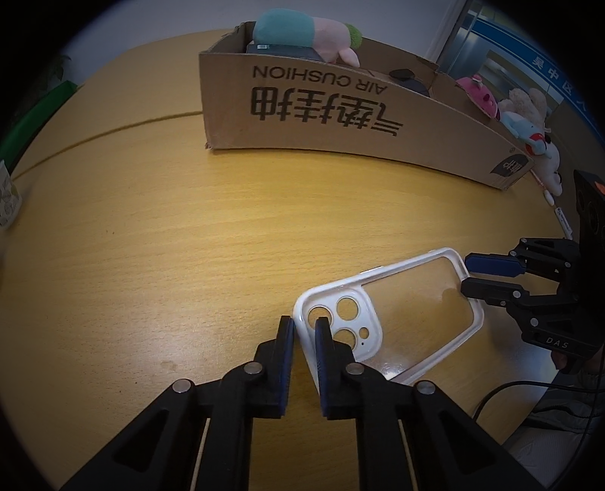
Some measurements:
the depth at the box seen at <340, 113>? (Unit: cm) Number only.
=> 14.5
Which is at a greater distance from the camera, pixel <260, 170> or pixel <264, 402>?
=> pixel <260, 170>
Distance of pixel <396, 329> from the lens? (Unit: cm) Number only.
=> 13.6
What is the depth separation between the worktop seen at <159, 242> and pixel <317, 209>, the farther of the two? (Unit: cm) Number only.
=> 3.3
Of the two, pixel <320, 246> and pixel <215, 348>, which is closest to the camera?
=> pixel <215, 348>
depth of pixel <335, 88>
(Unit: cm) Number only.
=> 12.3
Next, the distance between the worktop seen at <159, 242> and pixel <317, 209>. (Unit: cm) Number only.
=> 11.1
